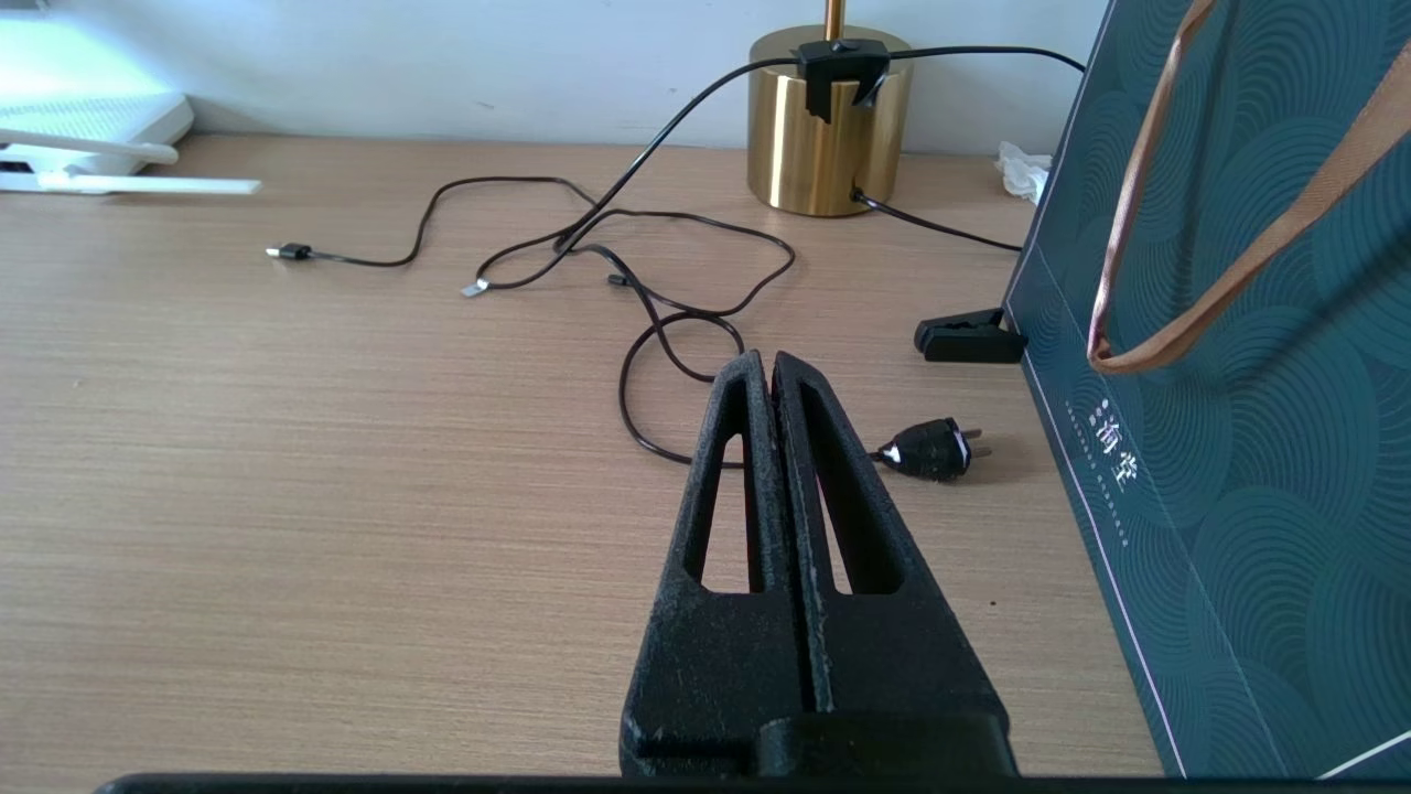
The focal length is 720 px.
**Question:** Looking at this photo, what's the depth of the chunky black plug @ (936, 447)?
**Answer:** 36.3 cm

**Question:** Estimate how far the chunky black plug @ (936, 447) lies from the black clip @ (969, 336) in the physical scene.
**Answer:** 10.0 cm

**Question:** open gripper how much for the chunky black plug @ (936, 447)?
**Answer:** 3.3 cm

